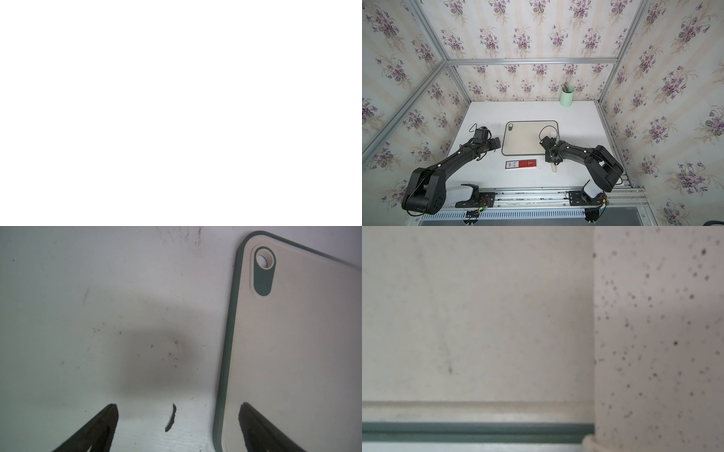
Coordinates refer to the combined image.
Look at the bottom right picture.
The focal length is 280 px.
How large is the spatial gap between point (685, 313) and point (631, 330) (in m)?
0.015

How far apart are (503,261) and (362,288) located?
0.140 ft

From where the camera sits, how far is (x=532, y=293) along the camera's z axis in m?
0.083

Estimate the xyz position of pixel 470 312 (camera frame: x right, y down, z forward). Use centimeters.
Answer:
(-1.9, -0.7, 9.0)

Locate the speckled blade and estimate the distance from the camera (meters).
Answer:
(717, 281), 0.064 meters

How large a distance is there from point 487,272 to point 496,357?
0.023 m

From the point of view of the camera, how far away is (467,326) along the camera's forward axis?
9.1 cm

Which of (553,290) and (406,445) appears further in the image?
(406,445)

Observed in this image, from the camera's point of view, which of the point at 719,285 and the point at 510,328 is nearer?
the point at 719,285

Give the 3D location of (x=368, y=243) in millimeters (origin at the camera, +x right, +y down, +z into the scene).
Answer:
(-46, -24, 94)

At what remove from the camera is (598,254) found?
6.8cm

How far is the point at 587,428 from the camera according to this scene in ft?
0.284

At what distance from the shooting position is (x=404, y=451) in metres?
0.110

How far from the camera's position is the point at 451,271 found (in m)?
0.089

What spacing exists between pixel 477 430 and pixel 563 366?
0.120 feet

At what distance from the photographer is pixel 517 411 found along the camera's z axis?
9.2 cm

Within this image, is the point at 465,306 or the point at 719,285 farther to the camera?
the point at 465,306

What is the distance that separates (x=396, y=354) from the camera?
9.9 cm
